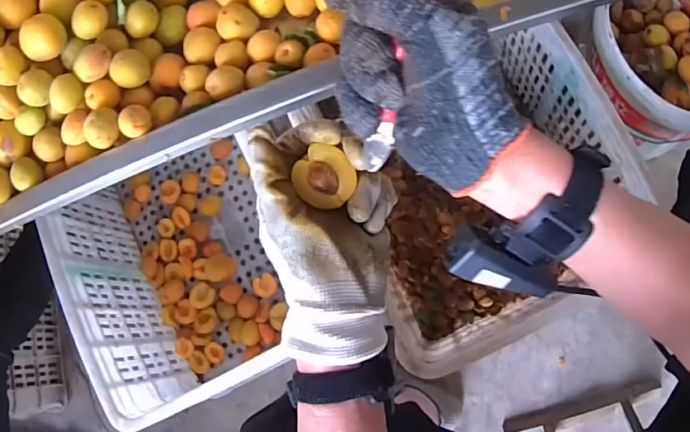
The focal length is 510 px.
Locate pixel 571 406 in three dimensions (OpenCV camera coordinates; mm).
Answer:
(358, 314, 717)

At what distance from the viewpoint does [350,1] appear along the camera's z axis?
0.231 m

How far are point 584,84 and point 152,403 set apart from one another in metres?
0.726

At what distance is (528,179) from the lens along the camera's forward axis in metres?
0.248

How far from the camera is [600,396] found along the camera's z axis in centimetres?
71.1

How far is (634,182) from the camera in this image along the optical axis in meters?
0.535

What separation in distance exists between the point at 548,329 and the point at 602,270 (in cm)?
53.8

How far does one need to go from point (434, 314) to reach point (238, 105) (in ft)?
1.547

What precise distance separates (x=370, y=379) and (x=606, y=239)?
165 millimetres

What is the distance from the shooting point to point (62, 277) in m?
0.634

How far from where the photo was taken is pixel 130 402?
0.620m

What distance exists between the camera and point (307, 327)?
0.983ft

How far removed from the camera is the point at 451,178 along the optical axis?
25.9 cm

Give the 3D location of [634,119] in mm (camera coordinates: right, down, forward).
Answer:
(411, -131, 626)

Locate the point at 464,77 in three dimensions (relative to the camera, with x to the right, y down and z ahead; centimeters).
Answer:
(5.6, -6.4, 22.6)

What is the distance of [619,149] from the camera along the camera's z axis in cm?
54.2
